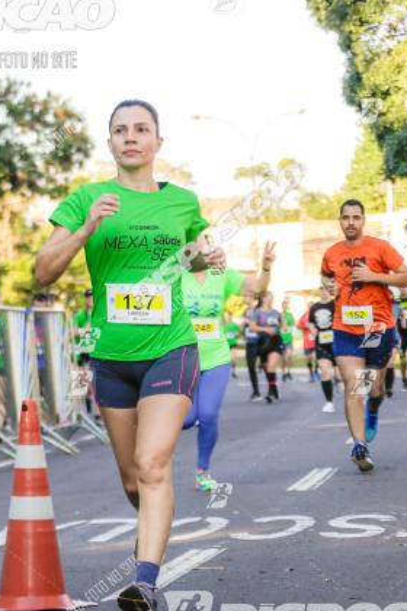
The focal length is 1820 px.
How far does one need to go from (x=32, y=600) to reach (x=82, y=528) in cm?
363

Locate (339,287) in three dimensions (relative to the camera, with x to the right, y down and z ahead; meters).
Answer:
(1.09, -0.14, 14.71)

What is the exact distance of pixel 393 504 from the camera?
40.1 feet

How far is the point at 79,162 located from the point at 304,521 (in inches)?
1418

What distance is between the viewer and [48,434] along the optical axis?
803 inches

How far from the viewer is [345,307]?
14747 mm

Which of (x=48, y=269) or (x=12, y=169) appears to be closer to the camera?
(x=48, y=269)

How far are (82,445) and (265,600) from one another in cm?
1382

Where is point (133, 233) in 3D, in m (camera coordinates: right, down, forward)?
(-0.30, -0.30, 7.72)

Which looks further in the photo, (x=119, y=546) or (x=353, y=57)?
(x=353, y=57)

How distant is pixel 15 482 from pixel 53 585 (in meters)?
0.49

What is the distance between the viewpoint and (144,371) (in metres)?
7.67

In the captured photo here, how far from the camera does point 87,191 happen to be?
7.67 metres

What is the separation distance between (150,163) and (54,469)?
10.4m

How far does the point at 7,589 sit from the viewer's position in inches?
315

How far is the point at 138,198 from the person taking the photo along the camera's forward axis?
7.72 m

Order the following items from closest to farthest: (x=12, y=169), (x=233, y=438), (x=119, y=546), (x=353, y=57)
(x=119, y=546) → (x=233, y=438) → (x=12, y=169) → (x=353, y=57)

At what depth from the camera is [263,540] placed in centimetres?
1034

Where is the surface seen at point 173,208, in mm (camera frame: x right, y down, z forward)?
(-127, -409, 7782)

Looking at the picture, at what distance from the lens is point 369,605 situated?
7.77 meters

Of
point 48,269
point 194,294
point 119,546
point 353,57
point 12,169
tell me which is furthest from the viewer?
point 353,57

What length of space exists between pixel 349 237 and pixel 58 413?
7.38m

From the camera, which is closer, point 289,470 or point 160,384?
point 160,384
